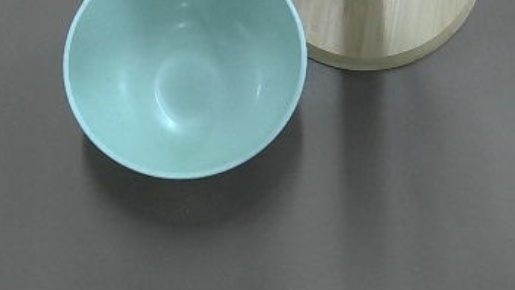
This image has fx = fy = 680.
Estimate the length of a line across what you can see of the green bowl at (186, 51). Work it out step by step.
True size ~ 13.5 cm
Opposite edges: (63, 62), (306, 62)
Apparent size = 306 - 63 = 243 px
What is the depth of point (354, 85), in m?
0.425
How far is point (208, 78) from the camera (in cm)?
42.0
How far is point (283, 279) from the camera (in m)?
0.400
